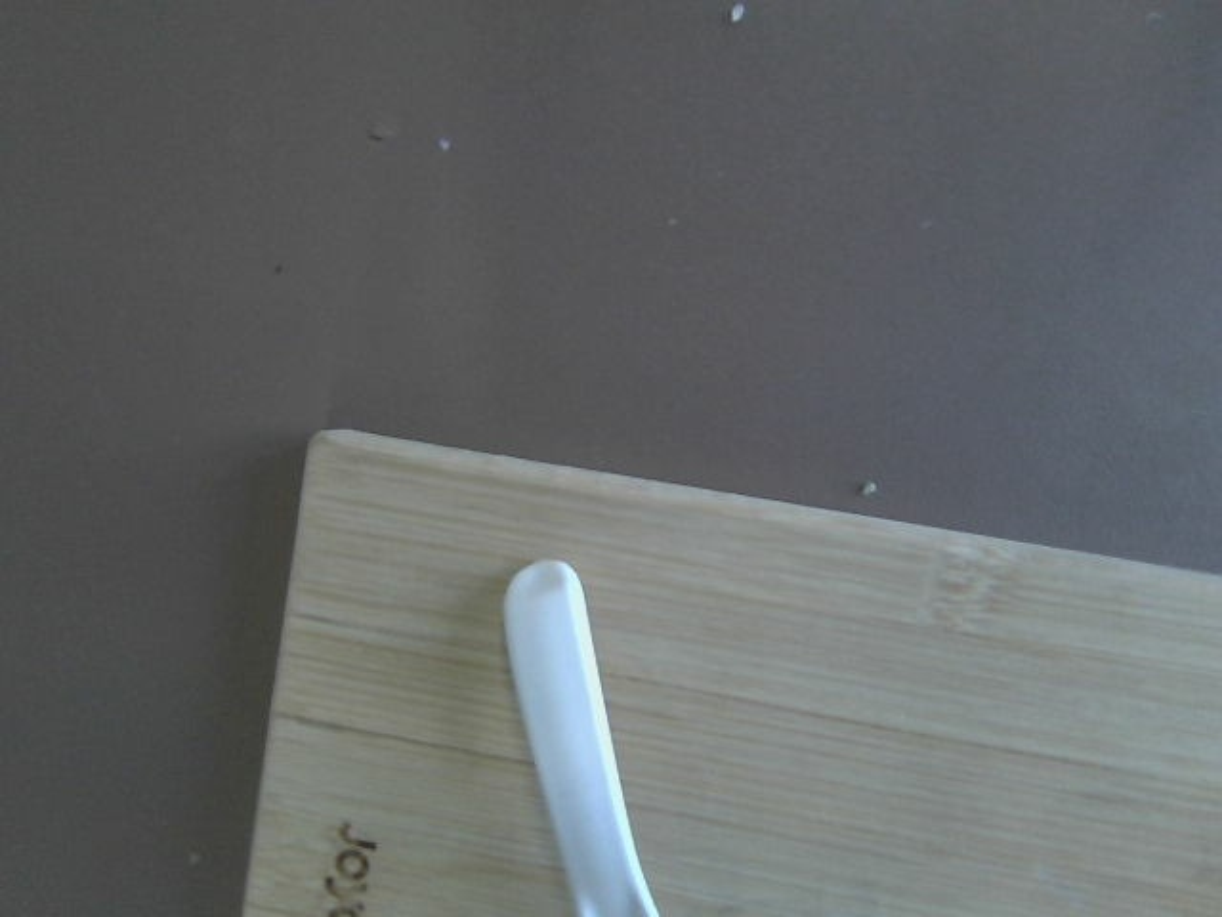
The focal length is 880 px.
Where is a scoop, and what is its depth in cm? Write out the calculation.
Location: (554, 663)
Edges: (533, 753), (609, 736)
Size in the image = √((609 − 533)² + (753 − 736)²) = 78 px
True size ≈ 1.5 cm
Depth = focal length × true size / size in the image = 880 × 1.5 / 78 = 16.9 cm
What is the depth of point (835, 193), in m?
0.198
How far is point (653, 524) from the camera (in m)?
0.187
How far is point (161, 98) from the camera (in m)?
0.208
